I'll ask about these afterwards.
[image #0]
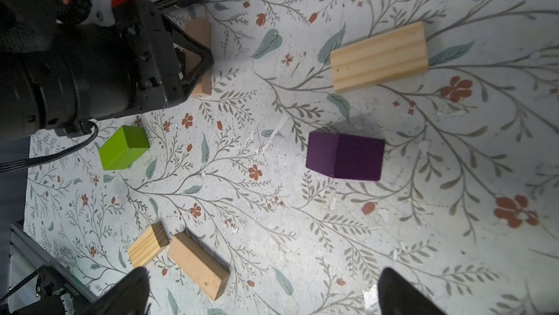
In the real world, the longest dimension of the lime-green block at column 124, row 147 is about 7 cm.
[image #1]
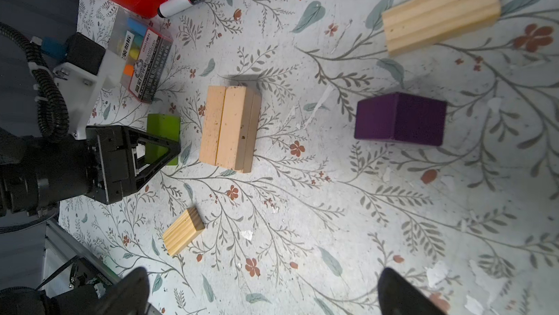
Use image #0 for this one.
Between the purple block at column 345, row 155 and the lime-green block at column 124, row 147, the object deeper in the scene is the lime-green block.
